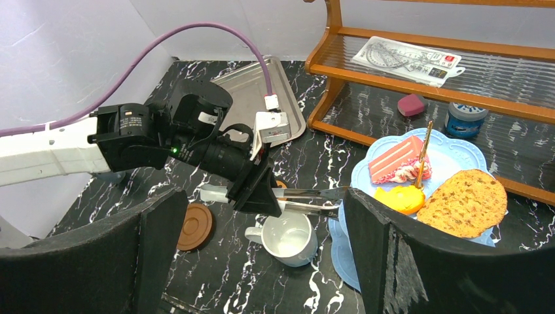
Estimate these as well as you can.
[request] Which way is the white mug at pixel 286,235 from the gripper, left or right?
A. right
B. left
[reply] A
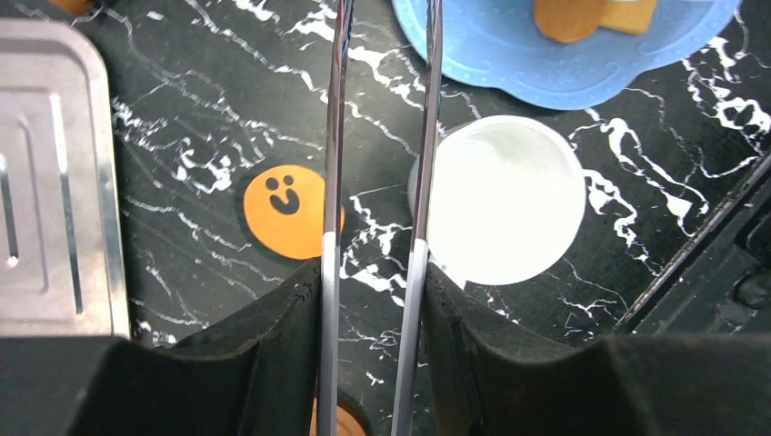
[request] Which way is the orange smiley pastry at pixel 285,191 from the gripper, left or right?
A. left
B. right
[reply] A
